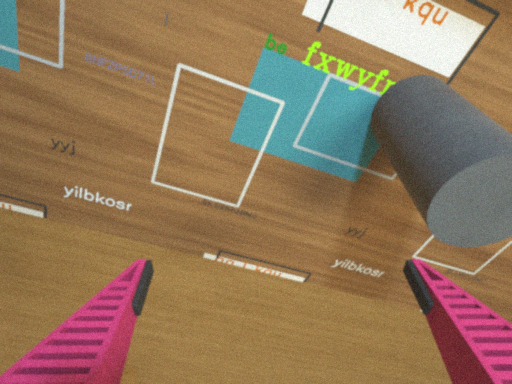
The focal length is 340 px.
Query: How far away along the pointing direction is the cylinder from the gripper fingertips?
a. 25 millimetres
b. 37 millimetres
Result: a. 25 millimetres
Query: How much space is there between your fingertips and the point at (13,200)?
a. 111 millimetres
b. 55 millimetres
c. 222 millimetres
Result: c. 222 millimetres
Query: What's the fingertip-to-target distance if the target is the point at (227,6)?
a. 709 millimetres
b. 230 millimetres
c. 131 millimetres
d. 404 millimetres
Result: c. 131 millimetres
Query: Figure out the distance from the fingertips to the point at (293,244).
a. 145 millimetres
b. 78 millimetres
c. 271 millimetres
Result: a. 145 millimetres
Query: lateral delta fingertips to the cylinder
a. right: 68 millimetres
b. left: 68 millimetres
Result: a. right: 68 millimetres
